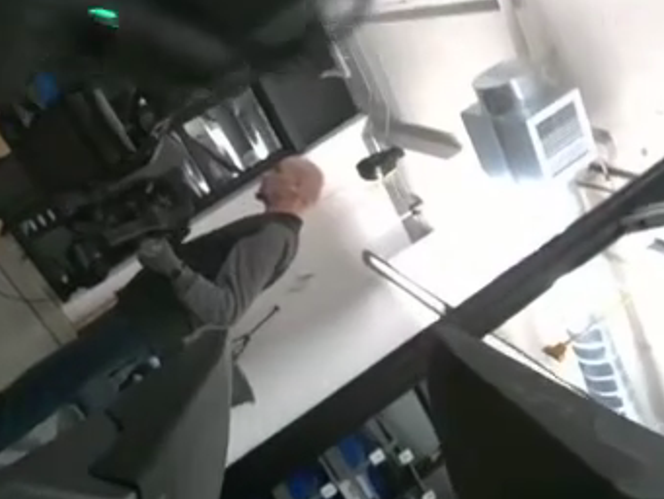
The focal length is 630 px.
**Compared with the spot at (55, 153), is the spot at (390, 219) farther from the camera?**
yes

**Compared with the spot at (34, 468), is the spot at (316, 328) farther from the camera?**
yes

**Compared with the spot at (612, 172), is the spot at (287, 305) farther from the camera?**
yes

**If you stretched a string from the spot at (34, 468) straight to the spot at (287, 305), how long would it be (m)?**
roughly 5.15 m

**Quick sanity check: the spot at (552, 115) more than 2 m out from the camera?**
yes

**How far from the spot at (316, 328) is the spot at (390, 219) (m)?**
roughly 1.12 m

